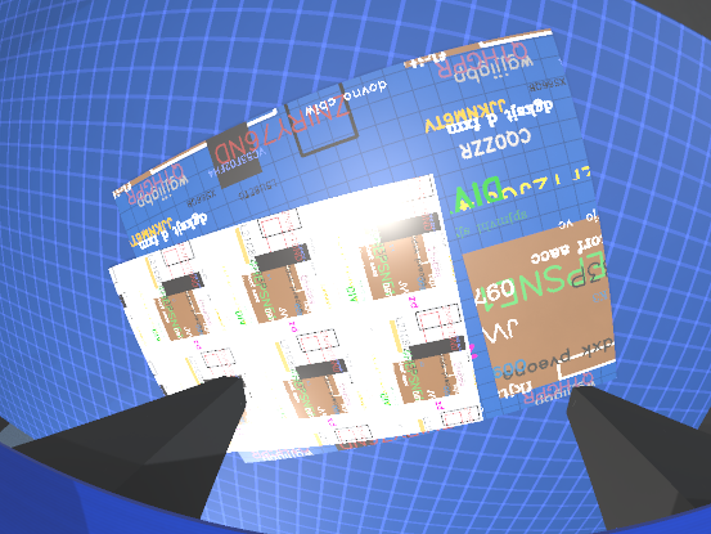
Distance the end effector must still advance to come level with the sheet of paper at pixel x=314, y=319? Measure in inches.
Close to 7.3 inches.
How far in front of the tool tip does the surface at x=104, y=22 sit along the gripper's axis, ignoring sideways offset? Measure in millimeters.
Something like 182 millimeters.
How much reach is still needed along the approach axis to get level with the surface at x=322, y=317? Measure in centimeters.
18.4 centimeters ahead.
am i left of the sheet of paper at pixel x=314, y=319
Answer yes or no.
no
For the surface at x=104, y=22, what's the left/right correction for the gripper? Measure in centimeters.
Should be 26.3 centimeters left.
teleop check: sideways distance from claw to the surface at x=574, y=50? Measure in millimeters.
Around 115 millimeters right.
